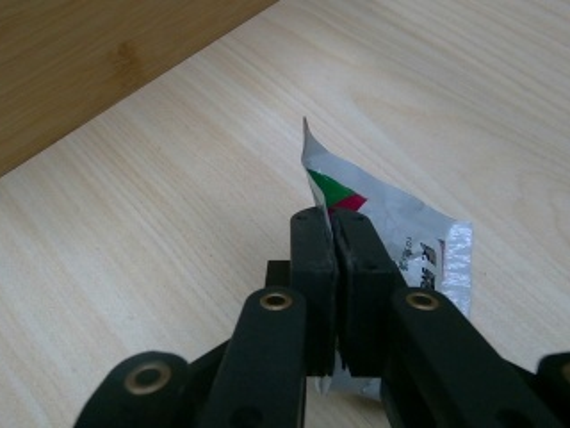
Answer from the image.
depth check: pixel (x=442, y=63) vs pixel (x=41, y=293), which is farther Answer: Pixel (x=442, y=63)
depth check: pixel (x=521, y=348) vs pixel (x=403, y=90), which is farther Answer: Pixel (x=403, y=90)
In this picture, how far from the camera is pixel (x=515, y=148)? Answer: 15.7 centimeters
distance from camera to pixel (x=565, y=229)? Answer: 14.0 centimeters
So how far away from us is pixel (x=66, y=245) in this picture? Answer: 14.5 centimeters
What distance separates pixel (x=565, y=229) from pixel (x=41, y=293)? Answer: 19.0 centimeters
